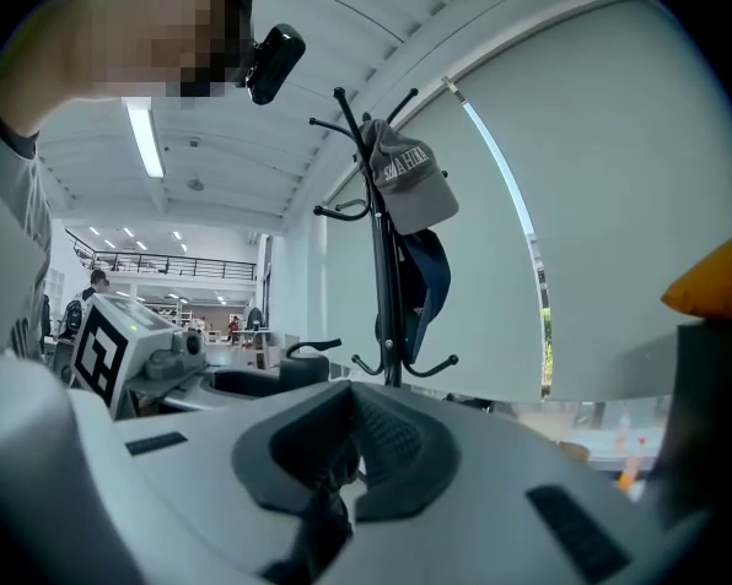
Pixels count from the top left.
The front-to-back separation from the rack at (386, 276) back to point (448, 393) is 0.462 m.
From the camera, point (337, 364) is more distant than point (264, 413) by 1.729 m.
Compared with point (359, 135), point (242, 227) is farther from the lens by 2.061 m.
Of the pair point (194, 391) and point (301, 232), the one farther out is point (301, 232).
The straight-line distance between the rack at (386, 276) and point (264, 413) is 0.295 m.
